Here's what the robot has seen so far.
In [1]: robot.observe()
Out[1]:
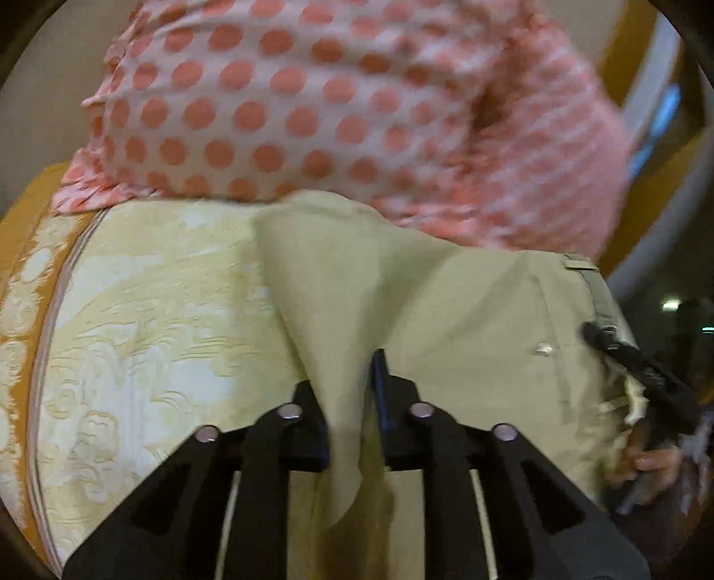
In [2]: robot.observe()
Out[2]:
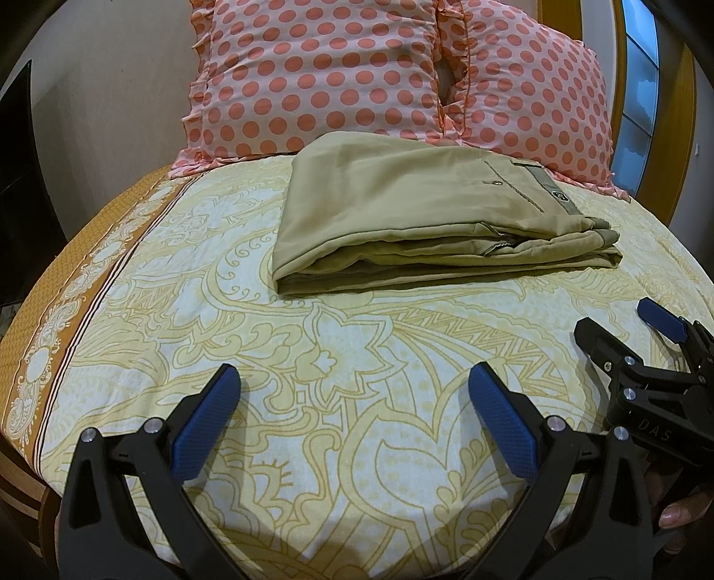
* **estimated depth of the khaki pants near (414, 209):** 16.9 cm
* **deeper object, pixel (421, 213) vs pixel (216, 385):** pixel (421, 213)
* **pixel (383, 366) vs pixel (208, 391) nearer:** pixel (208, 391)
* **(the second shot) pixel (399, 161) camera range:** 24.7 cm
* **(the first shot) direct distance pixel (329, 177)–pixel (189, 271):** 14.2 cm
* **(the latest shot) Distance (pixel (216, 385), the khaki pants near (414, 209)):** 14.9 cm
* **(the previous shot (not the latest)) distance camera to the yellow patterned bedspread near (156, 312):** 14.4 cm
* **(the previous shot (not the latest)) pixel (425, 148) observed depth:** 24.2 cm
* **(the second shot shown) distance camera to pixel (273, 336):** 13.1 cm
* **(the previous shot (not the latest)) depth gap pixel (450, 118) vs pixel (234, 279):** 5.2 cm
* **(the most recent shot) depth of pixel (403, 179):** 23.7 cm
